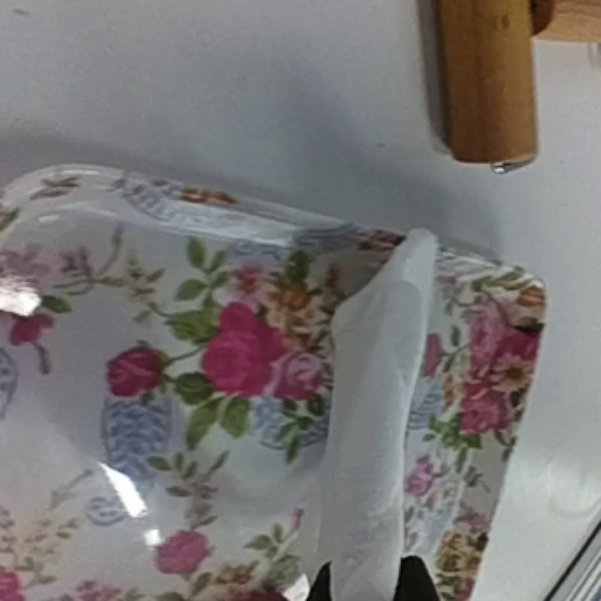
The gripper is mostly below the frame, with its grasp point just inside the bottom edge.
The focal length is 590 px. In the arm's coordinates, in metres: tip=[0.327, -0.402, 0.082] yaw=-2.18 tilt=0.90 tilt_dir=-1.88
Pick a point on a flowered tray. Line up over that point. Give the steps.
Flowered tray: at (135, 410)
Where the gripper would land: (170, 456)
Gap right in the image ≈ -0.008 m
Gap up in the image ≈ 0.015 m
Image right, in the arm's axes = (cos(yaw), sin(yaw)) = (cos(-2.18), sin(-2.18)) = (-0.572, -0.820)
Image up, in the arm's axes = (-sin(yaw), cos(yaw)) = (0.820, -0.572)
Move = gap right × image right + gap up × image up = -0.008 × (-0.572, -0.820) + 0.015 × (0.820, -0.572) = (0.017, -0.002) m
New position = tip + move = (0.327, -0.402) + (0.017, -0.002) = (0.344, -0.404) m
Distance to move = √(0.017² + (-0.002)²) = 0.017 m
Lined up before the move (within 0.02 m)? 0.017 < 0.02, so yes
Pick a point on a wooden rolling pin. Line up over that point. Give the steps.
Wooden rolling pin: at (490, 9)
Where the gripper would land: (170, 456)
Gap right in the image ≈ 0.098 m
Gap up in the image ≈ 0.117 m
Image right, in the arm's axes = (cos(yaw), sin(yaw)) = (cos(-2.18), sin(-2.18)) = (-0.572, -0.820)
Image up, in the arm's axes = (-sin(yaw), cos(yaw)) = (0.820, -0.572)
Move = gap right × image right + gap up × image up = 0.098 × (-0.572, -0.820) + 0.117 × (0.820, -0.572) = (0.040, -0.147) m
New position = tip + move = (0.327, -0.402) + (0.040, -0.147) = (0.367, -0.549) m
Distance to move = √(0.040² + (-0.147)²) = 0.152 m
Lined up before the move (within 0.02 m)? 0.152 ≥ 0.02, so no
